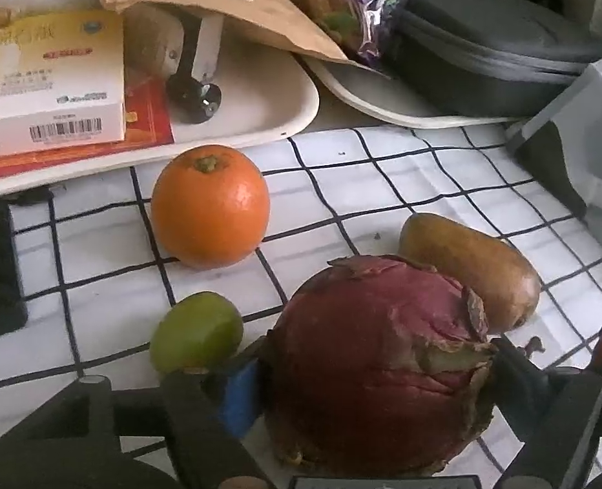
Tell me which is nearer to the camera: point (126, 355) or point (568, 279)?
point (126, 355)

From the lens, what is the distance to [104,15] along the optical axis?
26.5cm

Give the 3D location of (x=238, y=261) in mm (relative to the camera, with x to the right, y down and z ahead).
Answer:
(-27, 7, 207)

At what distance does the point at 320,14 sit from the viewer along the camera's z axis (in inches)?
12.06

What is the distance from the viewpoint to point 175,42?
276 mm

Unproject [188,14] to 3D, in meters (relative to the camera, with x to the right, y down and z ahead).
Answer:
(-0.074, -0.140, 0.267)

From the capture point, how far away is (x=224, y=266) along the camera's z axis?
20.6 centimetres

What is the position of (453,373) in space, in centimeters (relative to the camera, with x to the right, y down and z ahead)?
(3.8, 3.3, 11.4)

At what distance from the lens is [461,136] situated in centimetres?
33.0

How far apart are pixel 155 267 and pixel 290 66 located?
0.180 metres

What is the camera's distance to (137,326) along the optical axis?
189 millimetres

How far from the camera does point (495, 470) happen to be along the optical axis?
17.3 cm

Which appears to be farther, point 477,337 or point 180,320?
point 180,320

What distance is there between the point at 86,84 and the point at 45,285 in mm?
109

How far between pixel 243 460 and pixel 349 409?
5.1 cm

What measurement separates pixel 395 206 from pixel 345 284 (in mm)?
144

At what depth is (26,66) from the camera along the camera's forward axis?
226 millimetres

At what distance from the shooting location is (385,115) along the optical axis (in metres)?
0.298

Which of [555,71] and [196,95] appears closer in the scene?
[196,95]

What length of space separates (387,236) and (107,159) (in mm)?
150

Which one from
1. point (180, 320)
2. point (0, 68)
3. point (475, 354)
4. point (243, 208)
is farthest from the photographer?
point (0, 68)

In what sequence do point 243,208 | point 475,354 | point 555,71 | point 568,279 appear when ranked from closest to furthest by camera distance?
point 475,354 < point 243,208 < point 568,279 < point 555,71

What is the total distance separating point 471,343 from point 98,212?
18.2cm
